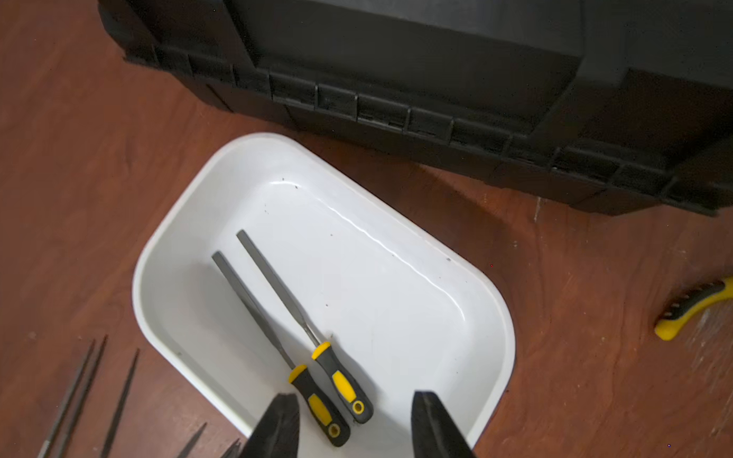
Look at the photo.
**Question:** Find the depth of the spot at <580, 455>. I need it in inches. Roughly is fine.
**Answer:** 11 inches

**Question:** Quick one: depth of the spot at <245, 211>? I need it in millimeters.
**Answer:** 310 millimeters

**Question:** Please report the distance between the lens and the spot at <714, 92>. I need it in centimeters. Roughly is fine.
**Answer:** 13 centimeters

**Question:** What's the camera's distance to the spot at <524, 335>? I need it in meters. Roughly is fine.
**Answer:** 0.28 meters

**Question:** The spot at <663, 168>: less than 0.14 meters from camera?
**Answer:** No

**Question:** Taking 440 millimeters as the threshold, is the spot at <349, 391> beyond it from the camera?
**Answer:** No

